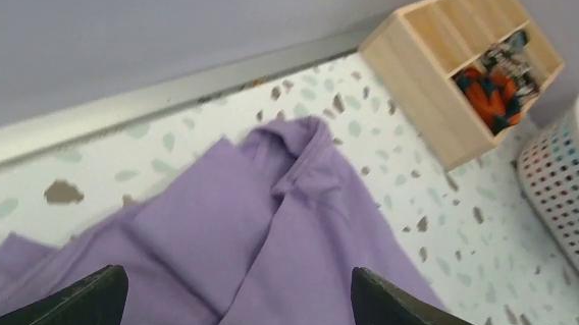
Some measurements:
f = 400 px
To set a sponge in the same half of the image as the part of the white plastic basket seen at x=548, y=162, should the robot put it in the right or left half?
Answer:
right
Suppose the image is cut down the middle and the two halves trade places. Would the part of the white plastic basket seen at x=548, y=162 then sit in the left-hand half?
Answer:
yes
